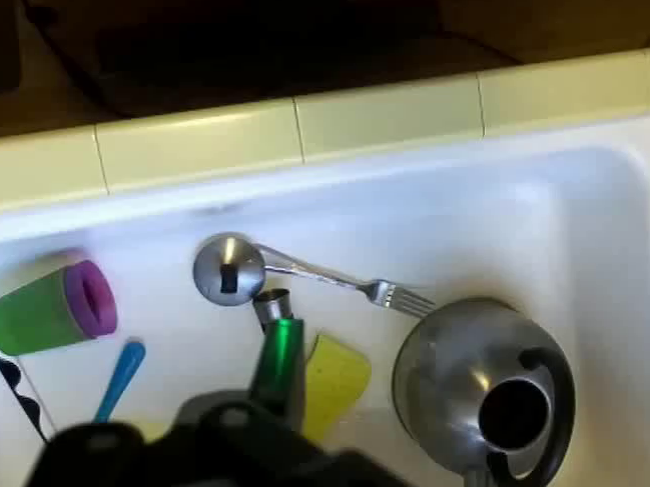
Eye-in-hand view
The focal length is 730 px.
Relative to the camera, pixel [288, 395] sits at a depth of 0.13 m.
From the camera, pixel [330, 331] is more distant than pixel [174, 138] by 0.23 m.
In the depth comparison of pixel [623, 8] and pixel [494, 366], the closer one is pixel [494, 366].
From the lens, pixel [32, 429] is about 0.77 m away.
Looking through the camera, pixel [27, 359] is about 0.76 m away.
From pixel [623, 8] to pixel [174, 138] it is 1.33 m.
